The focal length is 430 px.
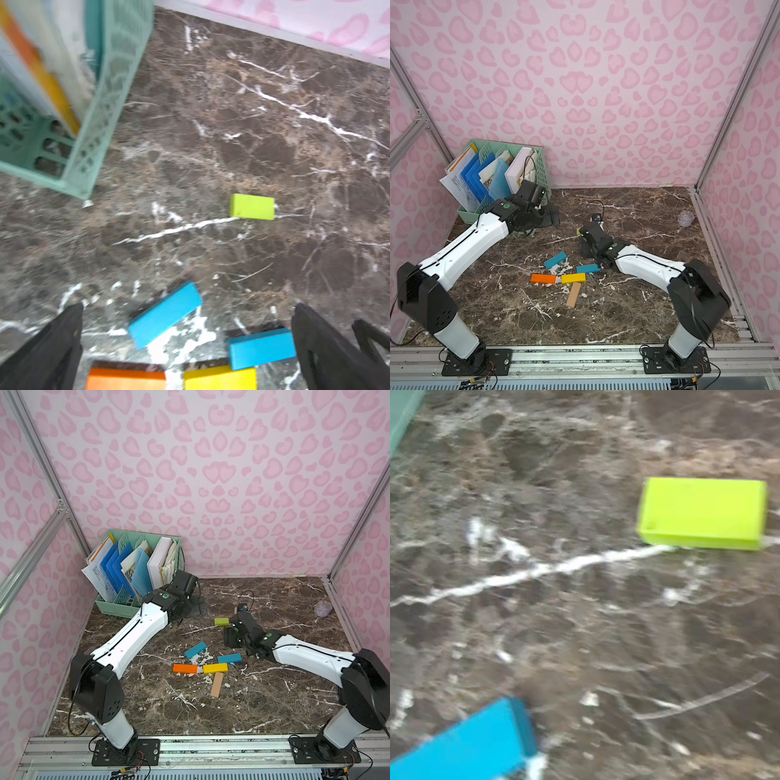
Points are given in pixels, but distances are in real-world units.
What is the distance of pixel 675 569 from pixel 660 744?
8.0cm

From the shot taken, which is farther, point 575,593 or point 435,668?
point 435,668

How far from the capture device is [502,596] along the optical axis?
260 mm

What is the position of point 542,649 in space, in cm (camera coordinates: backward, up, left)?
(-24.0, -3.2, 1.9)

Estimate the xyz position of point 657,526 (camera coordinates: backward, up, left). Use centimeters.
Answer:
(-21.4, 2.7, -3.7)

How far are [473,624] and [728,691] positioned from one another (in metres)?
0.144

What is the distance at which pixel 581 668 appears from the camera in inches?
8.94

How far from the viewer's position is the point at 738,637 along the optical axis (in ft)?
0.640

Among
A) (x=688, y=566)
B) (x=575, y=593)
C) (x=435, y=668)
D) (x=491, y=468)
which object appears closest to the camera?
(x=688, y=566)

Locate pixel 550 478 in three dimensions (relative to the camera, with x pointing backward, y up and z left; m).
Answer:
(-0.269, 0.058, 0.017)

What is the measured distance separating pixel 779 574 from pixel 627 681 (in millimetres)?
90

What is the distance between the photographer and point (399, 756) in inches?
10.20

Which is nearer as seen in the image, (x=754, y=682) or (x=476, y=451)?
(x=754, y=682)

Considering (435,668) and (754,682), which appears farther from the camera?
(435,668)

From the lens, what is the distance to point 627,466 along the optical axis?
24.9 centimetres

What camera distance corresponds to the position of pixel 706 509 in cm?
20.4

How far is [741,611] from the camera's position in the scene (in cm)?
19.8

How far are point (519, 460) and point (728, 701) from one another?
183 mm

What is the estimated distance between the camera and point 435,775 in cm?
23.1

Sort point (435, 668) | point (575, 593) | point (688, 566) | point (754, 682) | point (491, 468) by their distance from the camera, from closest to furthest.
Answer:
1. point (754, 682)
2. point (688, 566)
3. point (575, 593)
4. point (435, 668)
5. point (491, 468)

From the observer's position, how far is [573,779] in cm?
21.3

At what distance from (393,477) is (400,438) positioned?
0.025 m

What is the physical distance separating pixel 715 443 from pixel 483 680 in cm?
17.2
